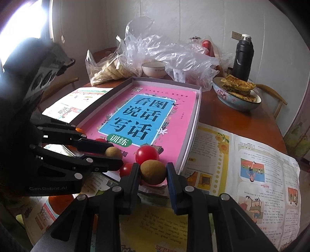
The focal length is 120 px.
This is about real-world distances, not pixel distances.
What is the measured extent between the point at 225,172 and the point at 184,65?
0.29m

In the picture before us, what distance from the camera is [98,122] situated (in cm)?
24.3

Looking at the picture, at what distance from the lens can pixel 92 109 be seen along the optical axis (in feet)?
0.82

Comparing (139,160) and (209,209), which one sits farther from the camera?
(139,160)

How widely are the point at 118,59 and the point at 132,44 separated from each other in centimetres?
8.2

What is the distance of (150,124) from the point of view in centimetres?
22.9

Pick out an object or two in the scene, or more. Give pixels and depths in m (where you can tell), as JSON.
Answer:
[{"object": "reddish-brown wooden table", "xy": [250, 124], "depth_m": 0.245}, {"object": "shallow grey tray", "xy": [195, 124], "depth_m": 0.183}, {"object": "black flask", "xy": [243, 58]}, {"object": "open book", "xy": [252, 167], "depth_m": 0.160}, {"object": "white bowl", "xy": [154, 69], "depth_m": 0.397}]

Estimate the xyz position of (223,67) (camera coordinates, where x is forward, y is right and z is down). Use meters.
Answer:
(0.505, 0.393, -0.383)

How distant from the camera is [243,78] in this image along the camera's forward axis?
0.44m

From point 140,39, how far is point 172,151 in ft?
1.49

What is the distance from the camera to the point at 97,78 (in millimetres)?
441

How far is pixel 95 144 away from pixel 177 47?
37.3 centimetres

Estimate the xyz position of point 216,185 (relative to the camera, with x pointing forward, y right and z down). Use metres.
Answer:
(0.148, 0.093, 0.074)

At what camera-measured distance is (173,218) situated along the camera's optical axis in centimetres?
12.1

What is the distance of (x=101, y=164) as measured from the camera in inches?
4.66

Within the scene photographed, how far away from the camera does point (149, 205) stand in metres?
0.14

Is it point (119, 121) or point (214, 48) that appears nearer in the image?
point (119, 121)

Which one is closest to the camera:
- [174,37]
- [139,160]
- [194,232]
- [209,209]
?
[194,232]
